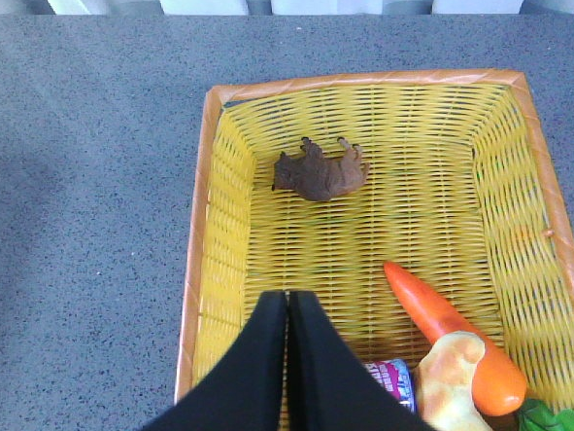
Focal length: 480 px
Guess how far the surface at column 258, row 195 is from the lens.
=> 454 mm
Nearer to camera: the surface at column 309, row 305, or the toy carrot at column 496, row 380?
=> the surface at column 309, row 305
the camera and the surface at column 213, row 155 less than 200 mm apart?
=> no
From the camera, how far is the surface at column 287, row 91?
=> 432 mm
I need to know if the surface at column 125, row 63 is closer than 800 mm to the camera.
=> yes
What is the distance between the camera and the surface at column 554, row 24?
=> 526 mm
